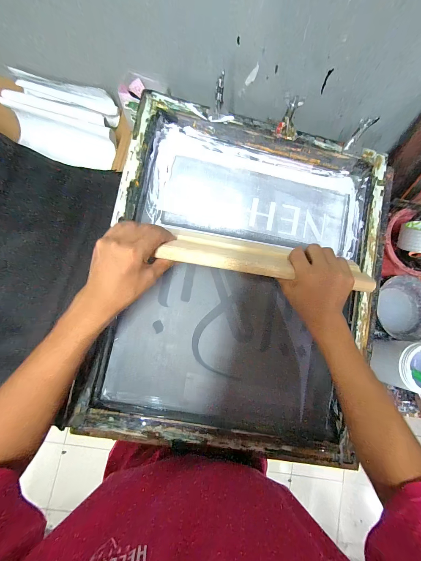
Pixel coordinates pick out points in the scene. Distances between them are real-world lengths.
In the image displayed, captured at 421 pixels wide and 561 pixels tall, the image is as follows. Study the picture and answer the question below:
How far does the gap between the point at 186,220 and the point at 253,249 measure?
146 millimetres

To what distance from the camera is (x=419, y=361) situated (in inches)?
19.27

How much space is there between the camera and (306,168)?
476 millimetres

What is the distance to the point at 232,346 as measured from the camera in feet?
1.334

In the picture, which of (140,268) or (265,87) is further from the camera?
(265,87)

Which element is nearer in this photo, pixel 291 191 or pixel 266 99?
pixel 291 191

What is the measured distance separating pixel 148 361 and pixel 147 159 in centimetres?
34.6

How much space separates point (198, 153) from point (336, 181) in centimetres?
27.6

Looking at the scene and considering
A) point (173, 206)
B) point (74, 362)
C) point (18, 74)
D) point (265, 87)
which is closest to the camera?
point (74, 362)

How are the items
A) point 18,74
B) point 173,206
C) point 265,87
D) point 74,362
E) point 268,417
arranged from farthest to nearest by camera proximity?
point 18,74
point 265,87
point 173,206
point 268,417
point 74,362

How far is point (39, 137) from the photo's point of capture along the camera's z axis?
63.2 centimetres

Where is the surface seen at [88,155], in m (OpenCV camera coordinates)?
(-0.301, -0.305, 0.639)

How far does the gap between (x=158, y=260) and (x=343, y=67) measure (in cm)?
49.2

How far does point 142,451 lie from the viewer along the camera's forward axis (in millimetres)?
464

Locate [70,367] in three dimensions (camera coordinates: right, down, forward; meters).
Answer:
(-0.170, 0.108, 0.292)

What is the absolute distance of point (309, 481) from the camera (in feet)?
3.703

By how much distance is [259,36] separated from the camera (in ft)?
1.464

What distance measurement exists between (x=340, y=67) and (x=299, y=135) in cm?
14.7

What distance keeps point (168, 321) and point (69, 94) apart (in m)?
0.622

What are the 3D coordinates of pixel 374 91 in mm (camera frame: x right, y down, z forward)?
(322, -365, 473)

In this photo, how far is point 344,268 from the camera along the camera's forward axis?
324 millimetres

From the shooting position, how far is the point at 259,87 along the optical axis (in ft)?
1.723
